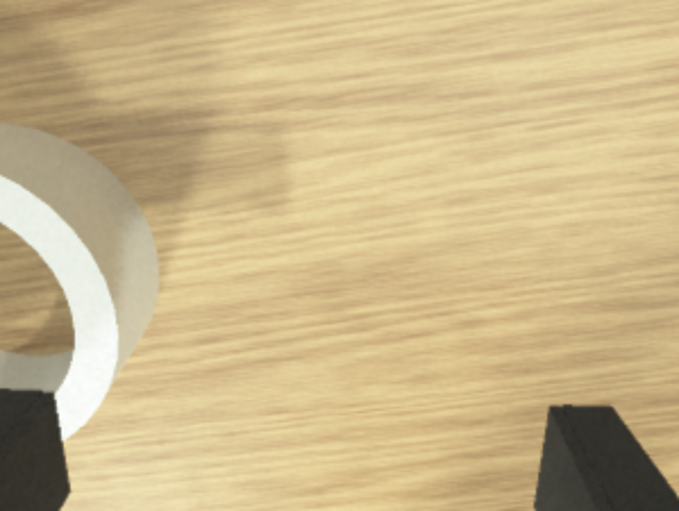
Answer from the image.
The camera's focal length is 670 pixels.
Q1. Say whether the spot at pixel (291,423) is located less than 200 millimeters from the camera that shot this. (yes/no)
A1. no

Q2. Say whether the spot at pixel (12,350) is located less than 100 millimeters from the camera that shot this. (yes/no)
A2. no

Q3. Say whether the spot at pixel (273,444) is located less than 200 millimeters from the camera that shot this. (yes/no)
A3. no

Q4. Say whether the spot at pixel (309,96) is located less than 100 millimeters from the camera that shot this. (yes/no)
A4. no

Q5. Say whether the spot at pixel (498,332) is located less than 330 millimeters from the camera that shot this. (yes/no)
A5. yes

